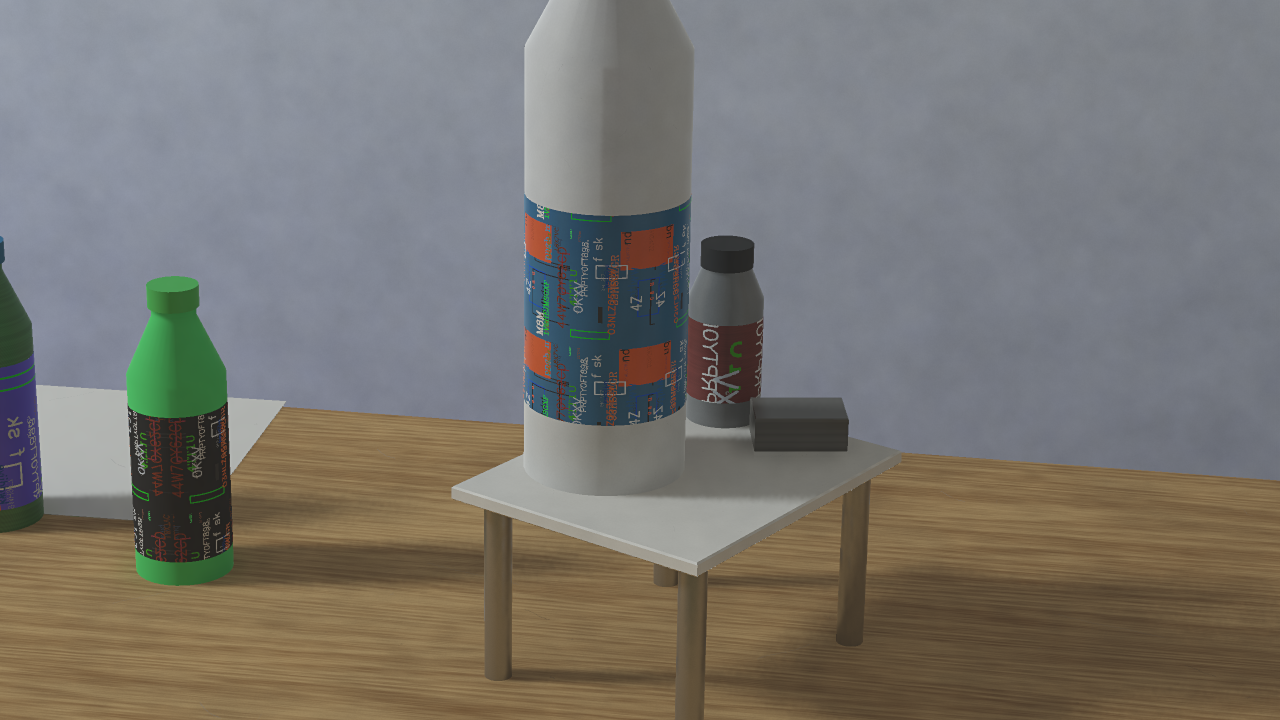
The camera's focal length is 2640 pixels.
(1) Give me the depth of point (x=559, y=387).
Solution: 1.39 m from the camera.
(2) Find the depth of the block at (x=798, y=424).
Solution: It's 1.46 m away.
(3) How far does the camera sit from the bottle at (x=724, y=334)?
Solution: Close to 1.48 m.
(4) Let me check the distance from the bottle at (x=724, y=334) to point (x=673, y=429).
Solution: Straight line: 0.09 m.
